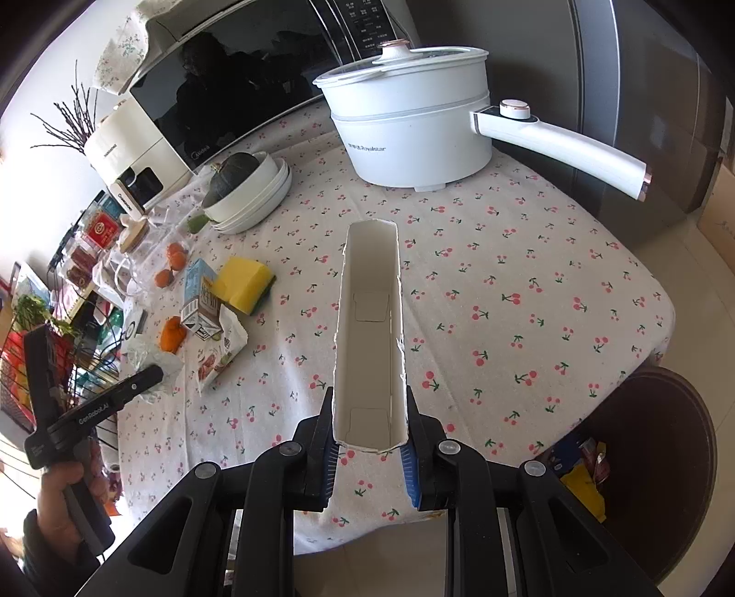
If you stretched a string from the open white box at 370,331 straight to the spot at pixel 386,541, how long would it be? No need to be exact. ~508 millimetres
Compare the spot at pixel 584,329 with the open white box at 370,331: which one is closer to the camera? the open white box at 370,331
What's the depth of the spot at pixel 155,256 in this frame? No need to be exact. ~485 millimetres
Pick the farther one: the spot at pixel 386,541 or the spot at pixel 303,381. the spot at pixel 386,541
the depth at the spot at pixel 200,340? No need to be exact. ~345 millimetres
